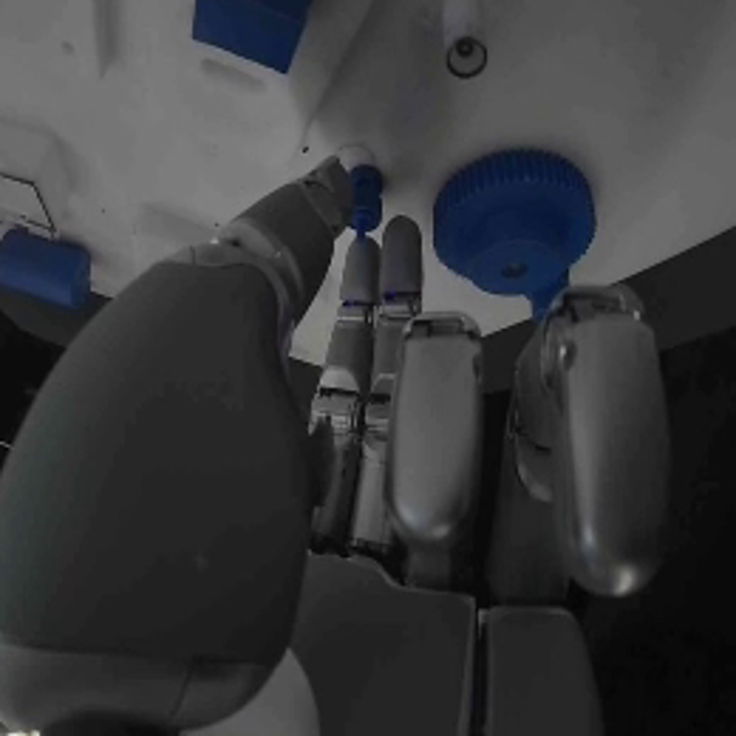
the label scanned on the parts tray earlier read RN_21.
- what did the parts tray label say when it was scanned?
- RN_21
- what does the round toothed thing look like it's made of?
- probably plastic
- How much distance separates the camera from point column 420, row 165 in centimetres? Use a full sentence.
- The depth of point column 420, row 165 is 12.8 centimetres.
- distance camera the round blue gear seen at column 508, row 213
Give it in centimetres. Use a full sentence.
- From the lens, the round blue gear seen at column 508, row 213 is about 12.4 centimetres away.
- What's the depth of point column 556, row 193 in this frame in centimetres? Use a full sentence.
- Point column 556, row 193 appears at a camera distance of 11.6 centimetres.
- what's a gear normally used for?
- it meshes with other gears to pass along turning motion.
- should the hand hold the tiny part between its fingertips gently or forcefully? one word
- gently
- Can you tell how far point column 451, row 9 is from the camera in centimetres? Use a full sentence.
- From the lens, point column 451, row 9 is about 7.3 centimetres away.
